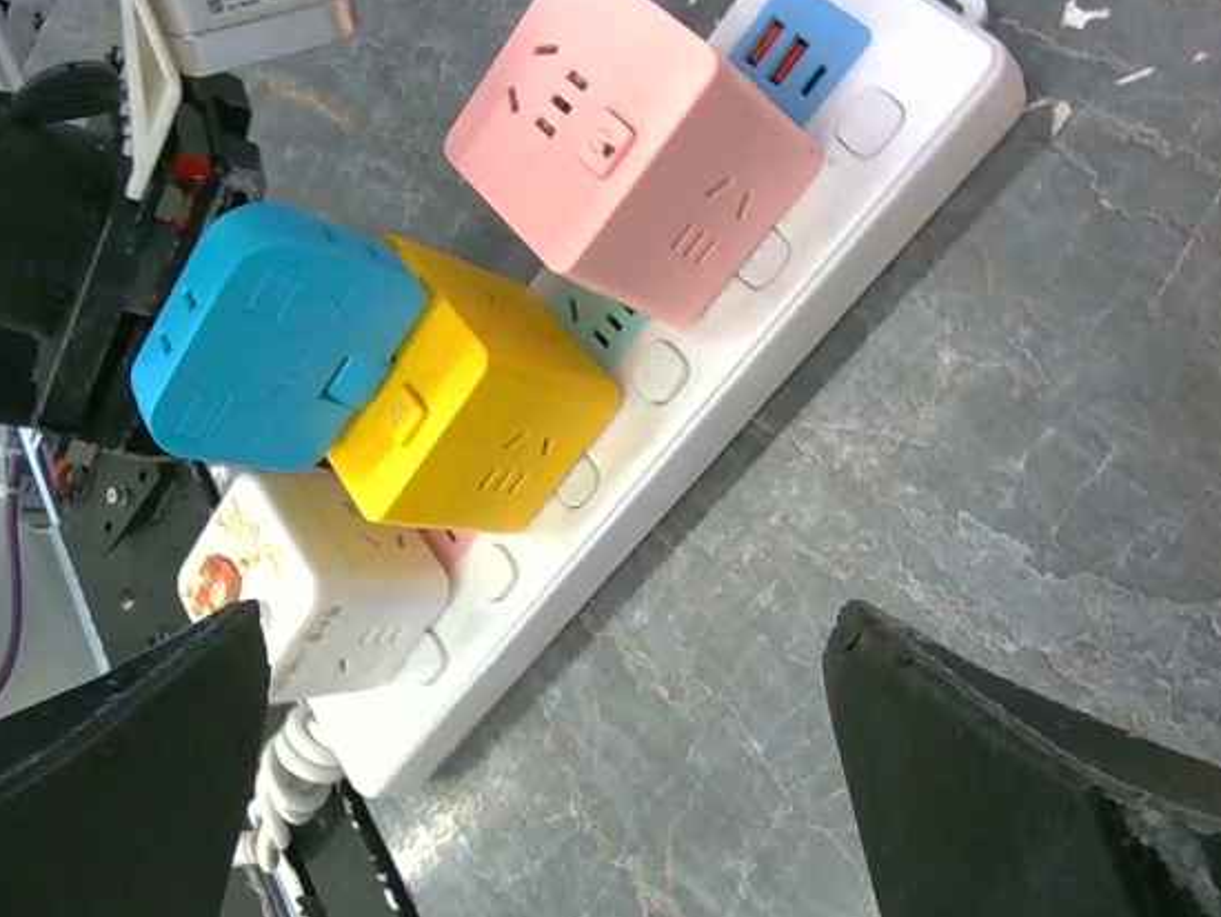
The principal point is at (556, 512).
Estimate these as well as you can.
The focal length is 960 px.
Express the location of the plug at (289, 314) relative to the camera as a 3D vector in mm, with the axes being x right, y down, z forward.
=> [-62, -46, 221]
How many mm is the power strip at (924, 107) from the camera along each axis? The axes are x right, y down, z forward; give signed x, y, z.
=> [90, -99, 233]
